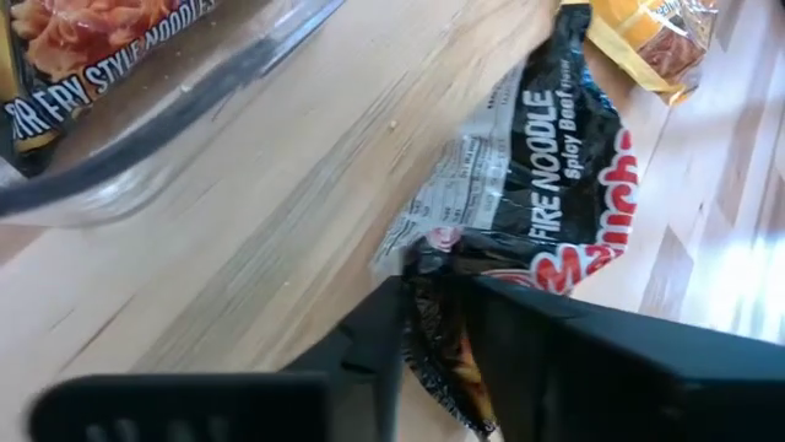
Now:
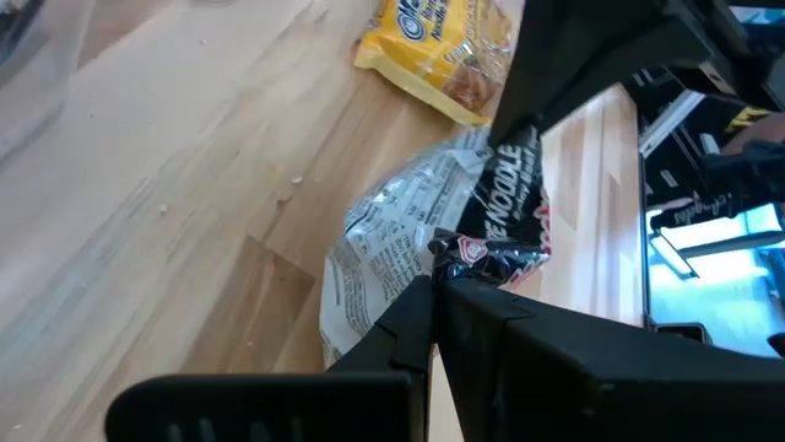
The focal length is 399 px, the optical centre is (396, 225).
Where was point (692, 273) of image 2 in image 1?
out of view
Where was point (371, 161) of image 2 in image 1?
hidden
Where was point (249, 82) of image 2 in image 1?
[465, 16]
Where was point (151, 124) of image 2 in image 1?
[389, 44]
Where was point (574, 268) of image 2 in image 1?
[724, 266]
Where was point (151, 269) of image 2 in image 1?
[380, 177]
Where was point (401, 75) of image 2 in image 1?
[600, 28]
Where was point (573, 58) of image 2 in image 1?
out of view
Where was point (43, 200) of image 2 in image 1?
[311, 99]
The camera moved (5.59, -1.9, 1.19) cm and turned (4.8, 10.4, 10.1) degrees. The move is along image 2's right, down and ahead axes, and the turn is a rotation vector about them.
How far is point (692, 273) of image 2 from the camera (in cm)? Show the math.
Match in image 1: out of view, so can't triangulate
Depth ≈ 268.9 cm
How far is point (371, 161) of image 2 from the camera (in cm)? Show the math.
Match in image 1: hidden, so can't triangulate
Depth ≈ 24.5 cm
